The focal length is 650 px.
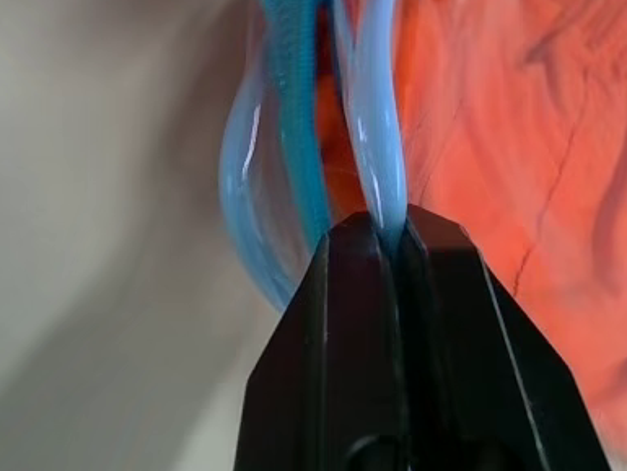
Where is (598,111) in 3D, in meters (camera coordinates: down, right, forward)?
(-0.037, 0.085, 0.184)

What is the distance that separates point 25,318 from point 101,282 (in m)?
0.01

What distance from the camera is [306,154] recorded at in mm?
100

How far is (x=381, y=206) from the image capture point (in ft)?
0.29

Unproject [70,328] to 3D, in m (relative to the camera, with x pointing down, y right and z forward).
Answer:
(0.017, -0.046, 0.127)

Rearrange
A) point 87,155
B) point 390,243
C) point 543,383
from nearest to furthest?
point 543,383 → point 390,243 → point 87,155

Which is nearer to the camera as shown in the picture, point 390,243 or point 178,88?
point 390,243

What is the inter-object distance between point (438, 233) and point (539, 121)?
0.338ft

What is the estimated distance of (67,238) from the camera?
0.13 meters

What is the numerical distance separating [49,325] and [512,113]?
0.12 m

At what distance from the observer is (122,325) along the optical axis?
0.13m

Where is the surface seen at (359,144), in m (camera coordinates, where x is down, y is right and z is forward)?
(-0.013, 0.006, 0.091)

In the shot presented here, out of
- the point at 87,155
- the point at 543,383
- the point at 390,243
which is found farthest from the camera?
the point at 87,155

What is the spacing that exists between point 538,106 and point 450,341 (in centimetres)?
12.3

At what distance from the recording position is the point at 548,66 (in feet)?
0.58

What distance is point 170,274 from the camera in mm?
139

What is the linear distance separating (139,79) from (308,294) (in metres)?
0.10

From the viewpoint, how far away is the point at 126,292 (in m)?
0.13

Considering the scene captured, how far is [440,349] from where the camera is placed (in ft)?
0.22

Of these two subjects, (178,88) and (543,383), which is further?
(178,88)

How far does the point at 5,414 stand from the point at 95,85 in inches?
2.76

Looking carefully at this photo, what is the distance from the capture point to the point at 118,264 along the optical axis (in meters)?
0.14
